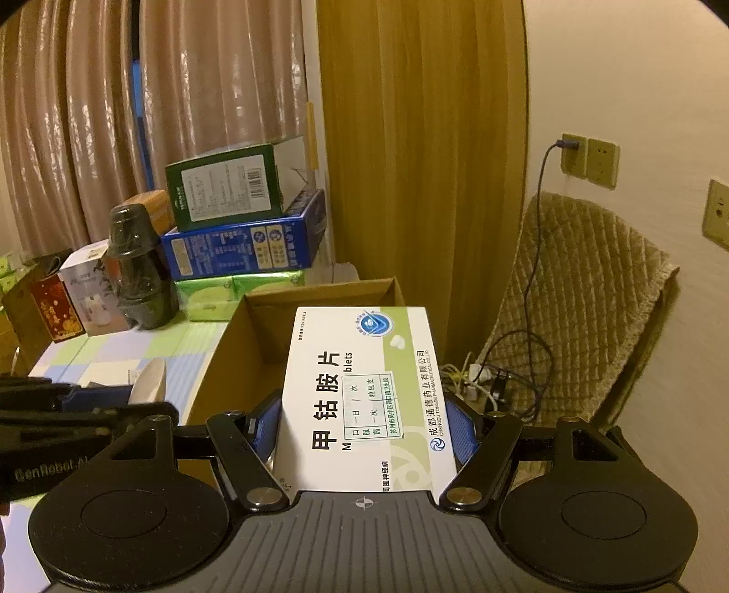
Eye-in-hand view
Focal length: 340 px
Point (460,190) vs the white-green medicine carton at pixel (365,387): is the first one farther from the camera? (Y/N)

Y

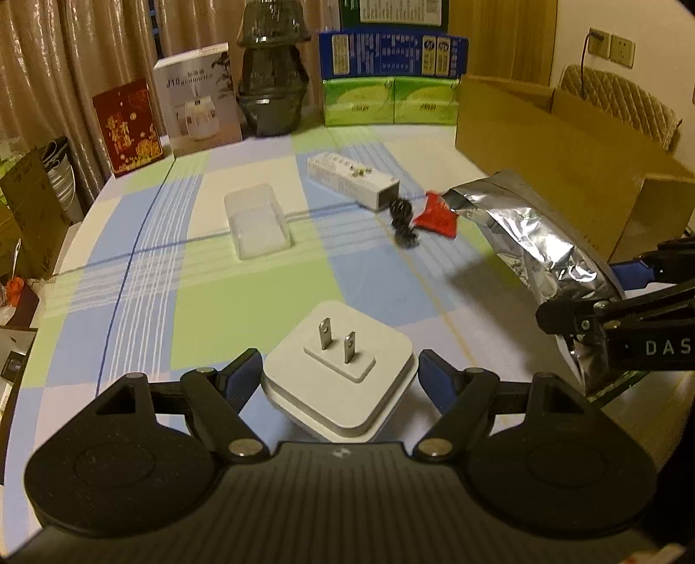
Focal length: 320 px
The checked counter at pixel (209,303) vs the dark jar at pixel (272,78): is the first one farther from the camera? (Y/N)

N

